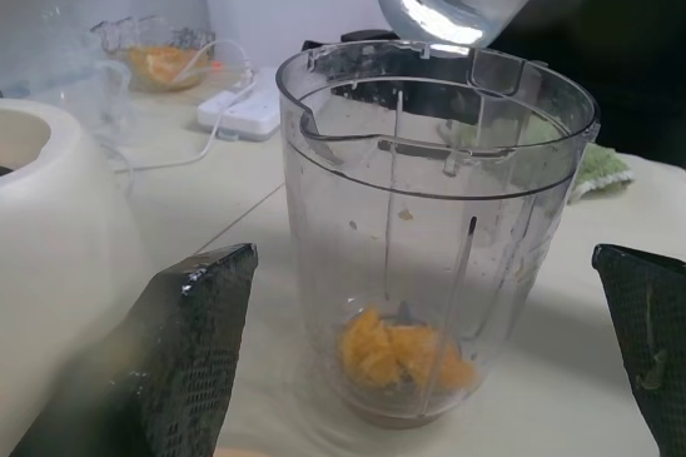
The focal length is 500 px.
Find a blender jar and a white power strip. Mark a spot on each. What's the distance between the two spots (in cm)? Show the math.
Blender jar: pixel (428, 286), depth ~ 18.5 cm
White power strip: pixel (250, 119), depth ~ 52.1 cm
Gap across the image ~ 20.1 cm
Depth gap = 52.1 - 18.5 = 33.6 cm
Straight-line distance = sqrt(gap across the image**2 + depth gap**2) = sqrt(20.1**2 + 33.6**2) = 39.2 cm
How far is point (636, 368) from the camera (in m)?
0.082
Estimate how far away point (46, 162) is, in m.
0.180
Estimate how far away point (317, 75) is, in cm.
21.8
